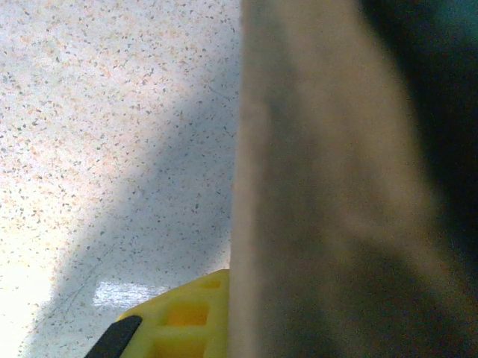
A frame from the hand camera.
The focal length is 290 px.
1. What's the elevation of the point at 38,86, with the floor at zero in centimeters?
0.0
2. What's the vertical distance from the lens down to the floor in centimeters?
29.4
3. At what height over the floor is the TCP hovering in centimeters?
21.4
